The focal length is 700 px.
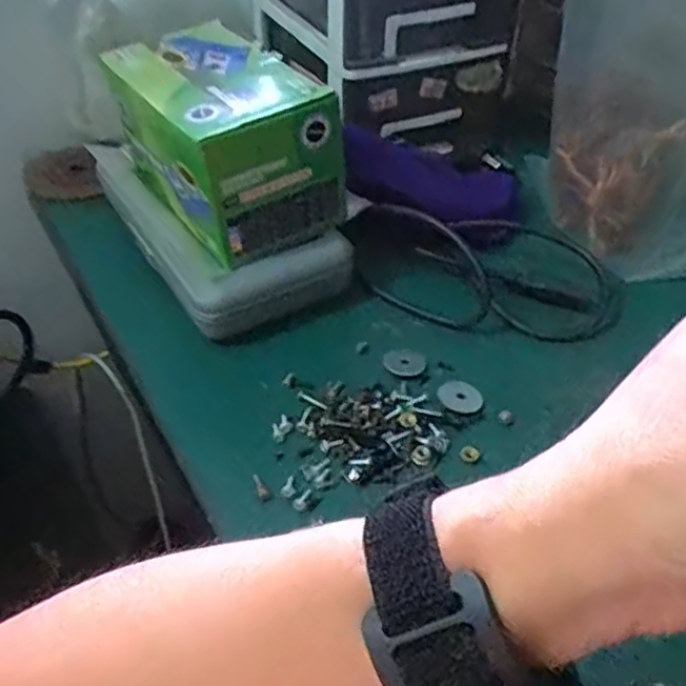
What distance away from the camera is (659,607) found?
0.171 meters

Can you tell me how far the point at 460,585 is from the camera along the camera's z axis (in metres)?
0.175

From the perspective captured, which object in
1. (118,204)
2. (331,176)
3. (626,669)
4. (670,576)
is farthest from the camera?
(118,204)

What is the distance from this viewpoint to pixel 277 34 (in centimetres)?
72.3

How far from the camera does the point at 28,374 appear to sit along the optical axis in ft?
2.654

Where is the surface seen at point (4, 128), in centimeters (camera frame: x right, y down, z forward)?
(-27.8, -17.6, 57.3)

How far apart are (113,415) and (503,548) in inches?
36.63

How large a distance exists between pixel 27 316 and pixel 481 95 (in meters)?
0.780

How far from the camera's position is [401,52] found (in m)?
0.608

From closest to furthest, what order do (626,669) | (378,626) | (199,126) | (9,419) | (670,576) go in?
(670,576) → (378,626) → (626,669) → (199,126) → (9,419)

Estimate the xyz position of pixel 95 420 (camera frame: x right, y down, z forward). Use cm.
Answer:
(-35.5, 11.1, 99.8)

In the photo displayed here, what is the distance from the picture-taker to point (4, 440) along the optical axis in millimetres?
892

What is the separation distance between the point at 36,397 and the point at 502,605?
80.7 cm

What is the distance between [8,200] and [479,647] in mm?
743

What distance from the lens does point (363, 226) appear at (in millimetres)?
531

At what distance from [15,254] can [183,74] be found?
0.550m

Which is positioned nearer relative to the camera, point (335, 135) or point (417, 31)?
point (335, 135)

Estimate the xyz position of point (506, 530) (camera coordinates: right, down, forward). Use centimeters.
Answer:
(4.1, 4.7, 17.3)

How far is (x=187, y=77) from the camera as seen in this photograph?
48.7 centimetres

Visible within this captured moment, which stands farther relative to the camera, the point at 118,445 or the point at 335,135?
the point at 118,445

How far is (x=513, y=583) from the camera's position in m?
0.169

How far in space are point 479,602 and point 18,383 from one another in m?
0.753

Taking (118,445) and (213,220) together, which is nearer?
(213,220)
